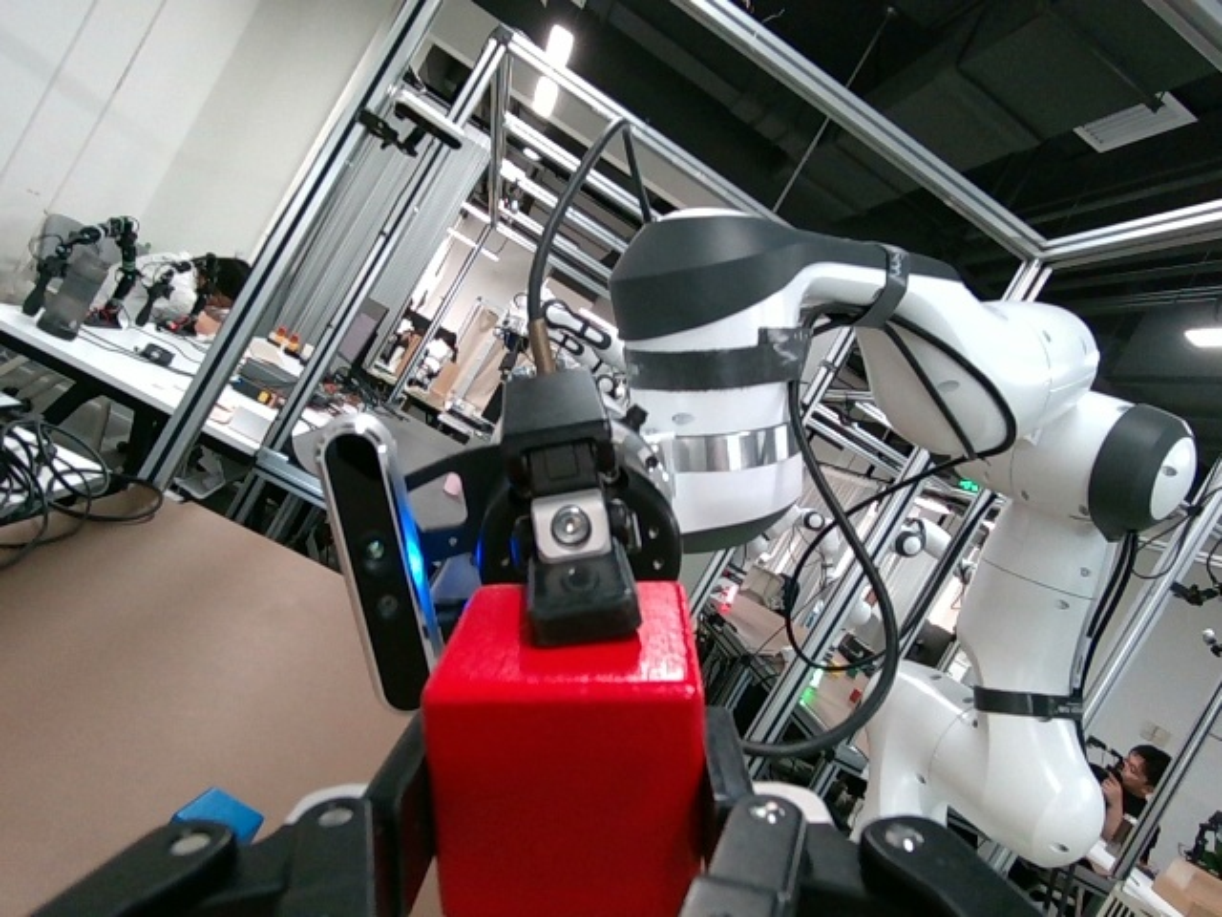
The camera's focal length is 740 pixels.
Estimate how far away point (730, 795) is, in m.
0.124
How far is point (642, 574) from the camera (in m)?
0.214
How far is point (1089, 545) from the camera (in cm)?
59.4
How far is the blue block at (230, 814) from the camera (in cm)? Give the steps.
Actual size ≈ 5.6 cm
Endpoints: (189, 802), (260, 824)
Size in the image = sqrt((260 - 189)^2 + (824 - 802)^2) = 74 px
Depth = focal length * actual size / size in the image = 740 * 5.6 / 74 = 56.0 cm
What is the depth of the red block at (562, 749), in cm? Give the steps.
Actual size ≈ 4.9 cm
Endpoints: (426, 749), (703, 749)
Size in the image = 703 - 426 = 277 px
Depth = focal length * actual size / size in the image = 740 * 4.9 / 277 = 13.1 cm
